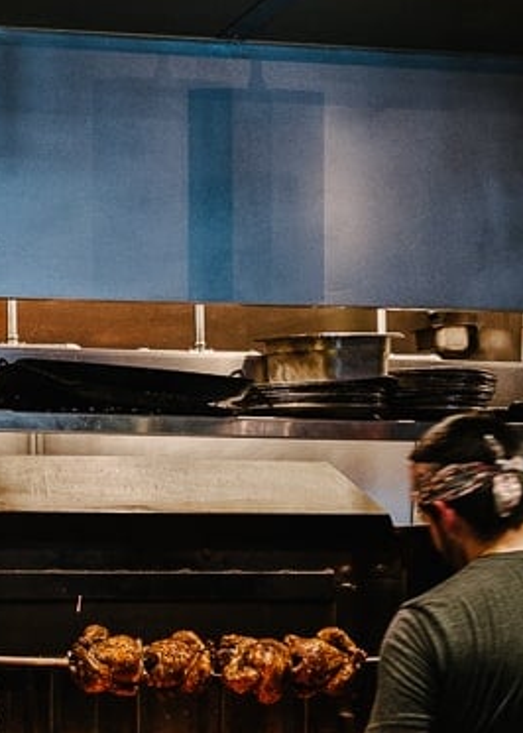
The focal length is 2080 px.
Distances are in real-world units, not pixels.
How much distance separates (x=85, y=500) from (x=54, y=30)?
3.87 ft

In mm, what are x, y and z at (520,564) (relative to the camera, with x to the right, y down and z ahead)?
(489, 375, 3930)

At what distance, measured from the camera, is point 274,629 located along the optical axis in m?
5.22

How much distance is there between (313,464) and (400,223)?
0.99m

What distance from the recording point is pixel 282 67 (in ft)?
14.8

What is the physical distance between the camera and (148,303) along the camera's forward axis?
473 centimetres

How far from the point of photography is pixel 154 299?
4362 millimetres

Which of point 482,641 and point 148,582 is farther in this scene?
point 148,582

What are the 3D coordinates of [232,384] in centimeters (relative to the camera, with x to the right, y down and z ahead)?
(-6, 4, 437)

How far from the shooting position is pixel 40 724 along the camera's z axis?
16.5ft

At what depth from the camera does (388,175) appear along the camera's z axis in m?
4.55

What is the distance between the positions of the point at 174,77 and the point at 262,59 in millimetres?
202

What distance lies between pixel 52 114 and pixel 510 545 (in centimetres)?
129

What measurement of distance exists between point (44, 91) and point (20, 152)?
0.14 metres

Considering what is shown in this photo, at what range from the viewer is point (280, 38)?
4.48 metres

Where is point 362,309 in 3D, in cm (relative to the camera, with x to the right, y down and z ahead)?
(23, -13, 486)

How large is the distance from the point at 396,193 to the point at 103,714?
150 centimetres

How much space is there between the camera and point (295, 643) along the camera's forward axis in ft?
16.1

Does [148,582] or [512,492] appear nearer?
[512,492]

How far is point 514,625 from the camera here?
12.6 ft
